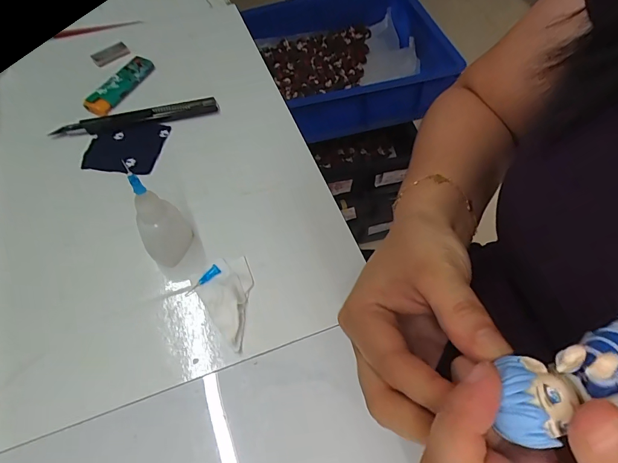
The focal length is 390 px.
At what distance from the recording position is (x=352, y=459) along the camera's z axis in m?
0.24

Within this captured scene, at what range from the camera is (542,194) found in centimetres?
27.6

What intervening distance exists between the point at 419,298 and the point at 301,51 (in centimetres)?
103.8

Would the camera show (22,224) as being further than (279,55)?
No

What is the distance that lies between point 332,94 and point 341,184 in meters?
0.21

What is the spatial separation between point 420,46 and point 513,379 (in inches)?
40.83

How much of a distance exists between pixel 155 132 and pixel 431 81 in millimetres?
660

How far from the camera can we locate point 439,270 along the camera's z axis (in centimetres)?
17.8

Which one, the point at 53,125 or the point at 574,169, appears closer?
the point at 574,169

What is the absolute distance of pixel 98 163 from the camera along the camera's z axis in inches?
13.40

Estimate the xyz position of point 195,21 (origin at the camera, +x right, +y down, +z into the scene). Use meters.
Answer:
(-0.133, -0.246, 0.461)

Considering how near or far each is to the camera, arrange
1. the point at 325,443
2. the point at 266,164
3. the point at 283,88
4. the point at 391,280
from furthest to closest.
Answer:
the point at 283,88, the point at 266,164, the point at 325,443, the point at 391,280

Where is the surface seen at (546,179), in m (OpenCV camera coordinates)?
(0.165, -0.036, 0.275)

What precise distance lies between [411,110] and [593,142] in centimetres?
66.4

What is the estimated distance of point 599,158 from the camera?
257 mm

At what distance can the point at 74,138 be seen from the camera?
349 mm

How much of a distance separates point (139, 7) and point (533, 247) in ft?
1.61

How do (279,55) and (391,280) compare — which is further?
(279,55)

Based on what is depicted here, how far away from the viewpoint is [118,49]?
1.336 ft

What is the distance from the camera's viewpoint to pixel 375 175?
92.9 cm

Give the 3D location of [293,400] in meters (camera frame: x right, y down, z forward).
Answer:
(-0.010, 0.109, 0.253)

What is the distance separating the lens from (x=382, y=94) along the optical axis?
0.83 m

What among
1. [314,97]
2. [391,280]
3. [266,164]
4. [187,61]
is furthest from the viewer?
[314,97]
